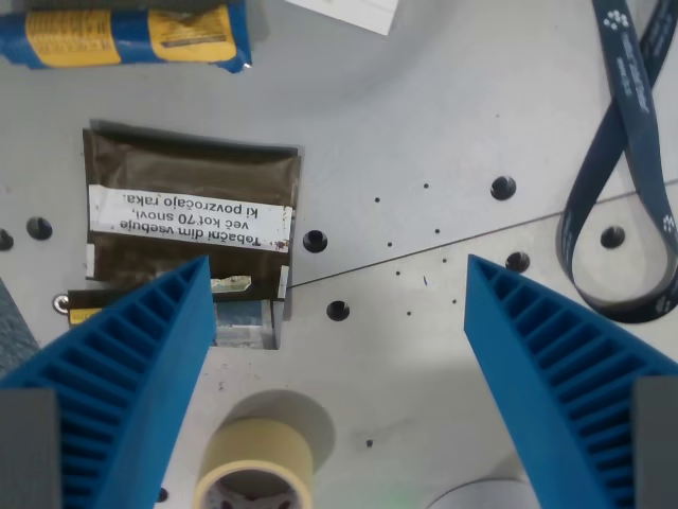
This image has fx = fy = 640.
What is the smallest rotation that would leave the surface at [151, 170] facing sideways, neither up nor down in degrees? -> 84
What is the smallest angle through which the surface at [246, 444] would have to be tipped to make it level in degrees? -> 90
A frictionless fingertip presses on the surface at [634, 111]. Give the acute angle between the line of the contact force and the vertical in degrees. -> 11
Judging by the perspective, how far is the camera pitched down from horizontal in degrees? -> 66
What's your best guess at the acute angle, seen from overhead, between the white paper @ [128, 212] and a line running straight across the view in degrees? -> 7
